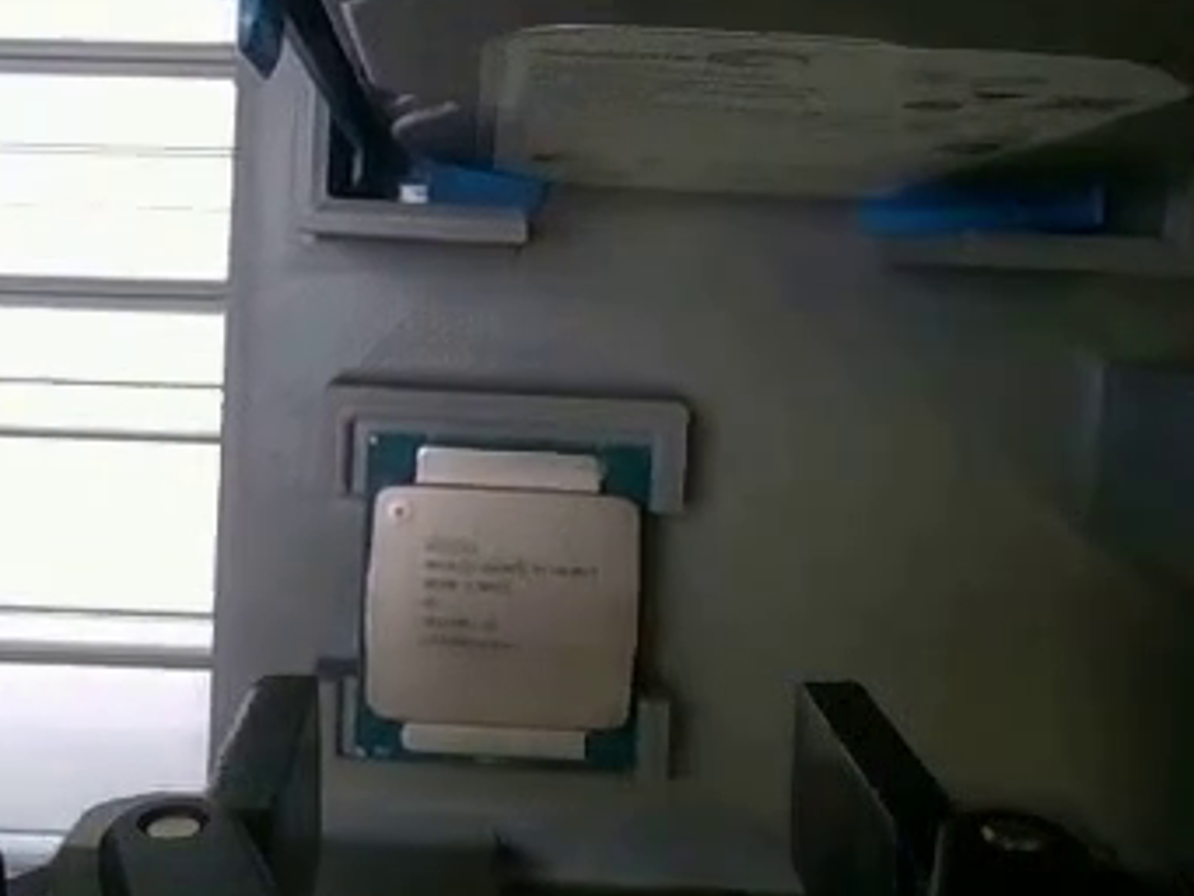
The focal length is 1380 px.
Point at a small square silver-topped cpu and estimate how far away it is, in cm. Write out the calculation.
Location: (502, 593)
Edge pixels: (365, 602), (635, 614)
Apparent span = sqrt((635 - 365)^2 + (614 - 602)^2) = 270 px
Physical span ≈ 4.2 cm
Depth = focal length * physical span / apparent span = 1380 * 4.2 / 270 = 21.5 cm
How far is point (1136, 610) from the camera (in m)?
0.226
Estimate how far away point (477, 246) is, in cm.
22.6
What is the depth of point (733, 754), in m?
0.229
